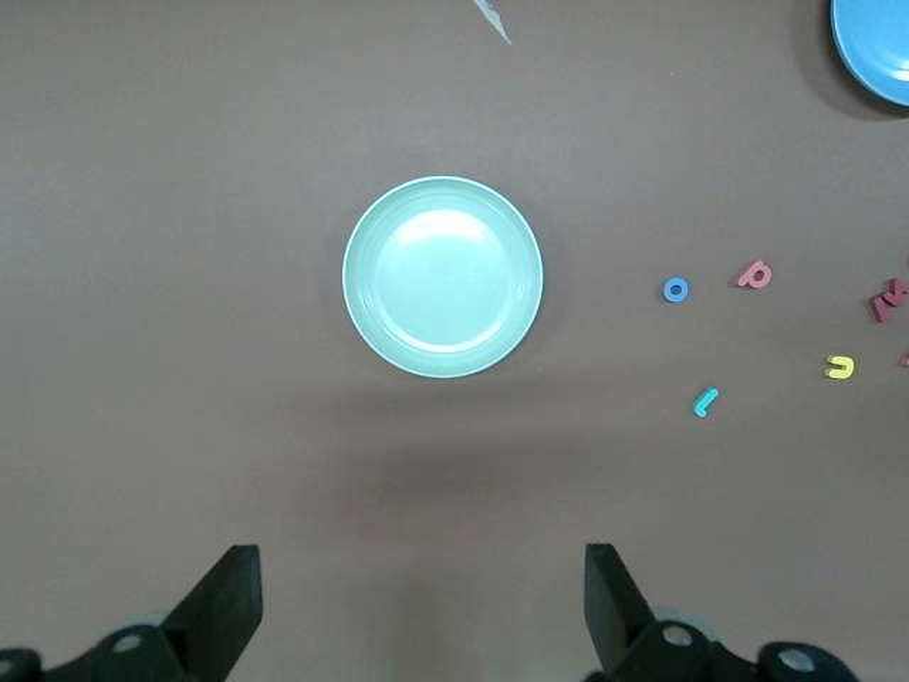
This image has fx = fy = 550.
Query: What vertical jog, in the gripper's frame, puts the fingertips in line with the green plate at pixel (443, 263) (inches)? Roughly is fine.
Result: up by 4 inches
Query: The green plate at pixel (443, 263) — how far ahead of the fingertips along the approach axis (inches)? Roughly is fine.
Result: 16 inches
